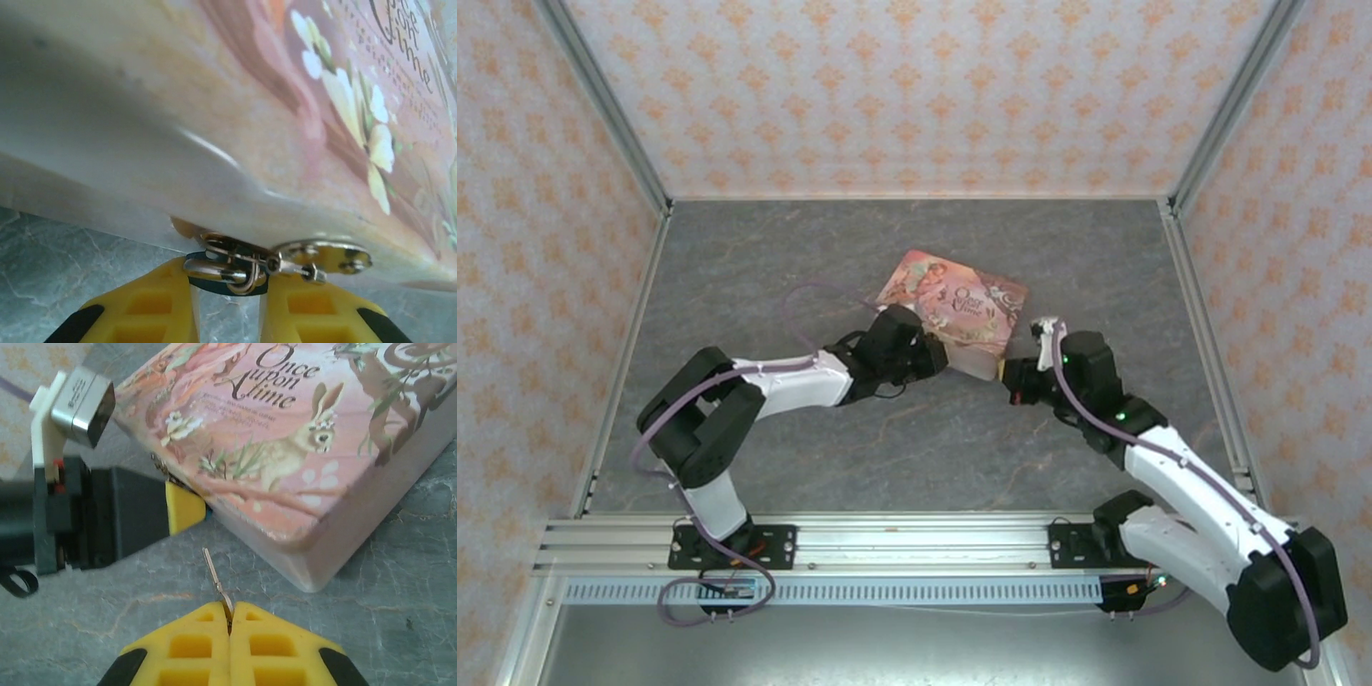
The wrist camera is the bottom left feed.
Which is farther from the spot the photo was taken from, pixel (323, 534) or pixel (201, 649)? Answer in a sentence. Of pixel (323, 534) and pixel (201, 649), the one farther from the camera is pixel (323, 534).
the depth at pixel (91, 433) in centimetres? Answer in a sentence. Judging by eye, pixel (91, 433) is 18.7 centimetres from the camera.
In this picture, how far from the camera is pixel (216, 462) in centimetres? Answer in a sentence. The photo places pixel (216, 462) at a depth of 18.0 centimetres.
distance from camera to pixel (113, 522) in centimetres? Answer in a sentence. Seen from the camera, pixel (113, 522) lies at a depth of 17.1 centimetres.
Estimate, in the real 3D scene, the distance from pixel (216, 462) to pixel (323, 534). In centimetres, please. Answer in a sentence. A string stretched from pixel (216, 462) to pixel (323, 534) would measure 8.0 centimetres.
